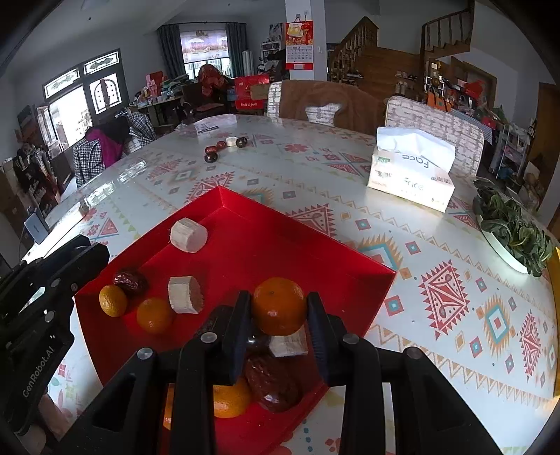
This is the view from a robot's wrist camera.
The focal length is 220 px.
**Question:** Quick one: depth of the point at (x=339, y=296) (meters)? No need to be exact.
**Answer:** 0.18 m

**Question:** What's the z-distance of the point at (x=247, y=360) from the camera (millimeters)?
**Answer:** 128 mm

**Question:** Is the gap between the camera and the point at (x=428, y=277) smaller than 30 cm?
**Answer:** yes

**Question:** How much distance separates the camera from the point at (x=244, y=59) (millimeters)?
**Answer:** 4625 mm

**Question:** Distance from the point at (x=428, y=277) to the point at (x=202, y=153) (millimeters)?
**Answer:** 498 mm

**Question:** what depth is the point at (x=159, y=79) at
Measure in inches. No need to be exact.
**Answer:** 106 in

